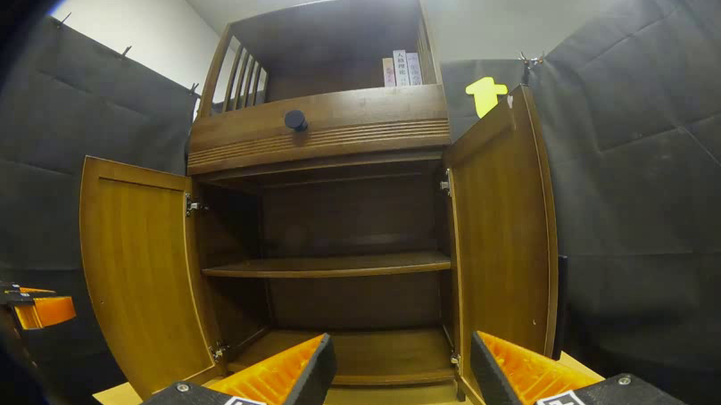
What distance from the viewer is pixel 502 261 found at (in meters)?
0.30

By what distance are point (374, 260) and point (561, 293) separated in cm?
43.7

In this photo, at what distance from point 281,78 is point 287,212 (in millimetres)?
571

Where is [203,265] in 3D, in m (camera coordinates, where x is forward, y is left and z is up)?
(0.554, 0.351, -0.151)

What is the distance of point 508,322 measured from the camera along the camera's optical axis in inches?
11.03

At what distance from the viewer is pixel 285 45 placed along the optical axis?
0.81 meters

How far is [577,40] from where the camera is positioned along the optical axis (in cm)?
75.4

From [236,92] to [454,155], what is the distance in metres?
0.68

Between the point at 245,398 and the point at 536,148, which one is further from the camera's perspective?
the point at 536,148

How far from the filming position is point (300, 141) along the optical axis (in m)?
0.53

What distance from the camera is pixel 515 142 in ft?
0.83

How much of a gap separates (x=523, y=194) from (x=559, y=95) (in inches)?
44.91

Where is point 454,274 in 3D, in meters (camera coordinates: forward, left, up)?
(0.499, -0.174, -0.153)

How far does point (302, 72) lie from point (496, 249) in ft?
3.14

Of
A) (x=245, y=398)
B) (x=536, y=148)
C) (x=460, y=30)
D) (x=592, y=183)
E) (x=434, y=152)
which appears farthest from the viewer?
(x=460, y=30)

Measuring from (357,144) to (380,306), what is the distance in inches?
24.35

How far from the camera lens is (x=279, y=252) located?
893 mm

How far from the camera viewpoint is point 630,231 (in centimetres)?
59.8

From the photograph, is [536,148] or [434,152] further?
[434,152]

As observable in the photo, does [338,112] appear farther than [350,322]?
No

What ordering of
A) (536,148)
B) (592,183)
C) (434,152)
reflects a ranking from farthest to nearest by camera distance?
1. (592,183)
2. (434,152)
3. (536,148)

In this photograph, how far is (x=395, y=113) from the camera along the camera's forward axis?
52.9cm

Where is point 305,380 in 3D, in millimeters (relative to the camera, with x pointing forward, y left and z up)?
(99, 27, -85)
